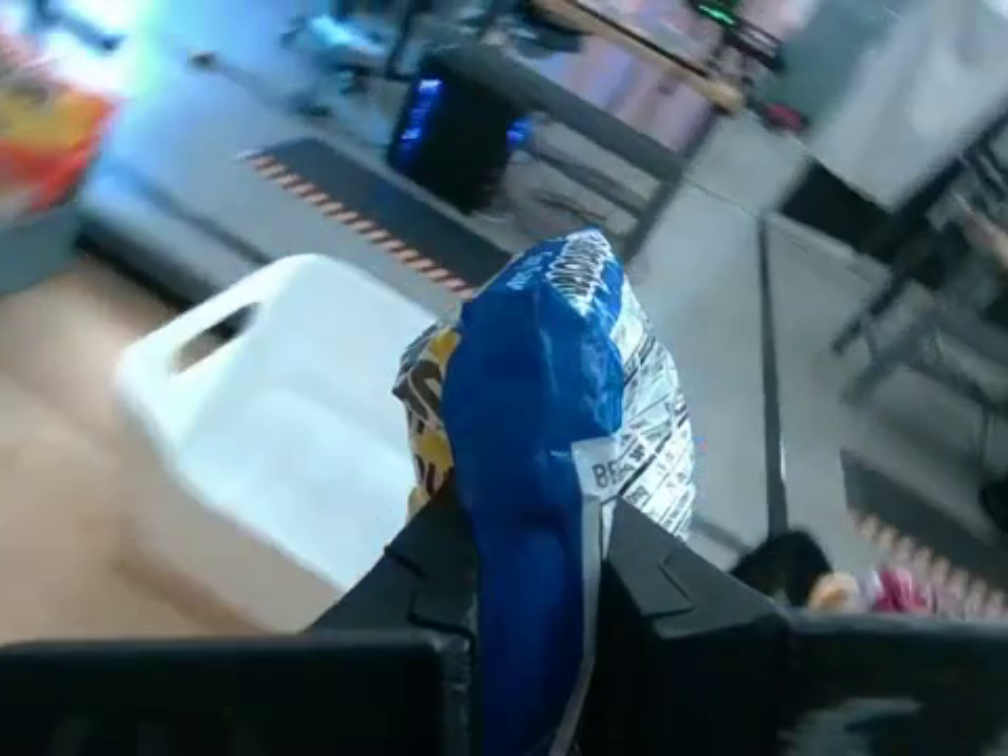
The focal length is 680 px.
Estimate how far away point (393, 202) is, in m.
2.64
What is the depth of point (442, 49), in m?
2.61
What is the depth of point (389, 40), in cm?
341.4
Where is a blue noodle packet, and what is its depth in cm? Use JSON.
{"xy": [538, 391], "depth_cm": 7.7}
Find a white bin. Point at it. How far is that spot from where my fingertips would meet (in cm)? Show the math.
Where the fingertips would meet: at (518, 493), depth: about 10.9 cm
White bin: at (274, 427), depth: about 34.1 cm
Forward = object depth - fingertip depth = 34.1 - 10.9 = 23.2 cm
Right of the fingertips: about -10.0 cm
Down from the fingertips: about 0.6 cm
Total distance = sqrt(forward^2 + right^2 + down^2) = sqrt(23.2^2 + (-10.0)^2 + 0.6^2) = 25.3 cm
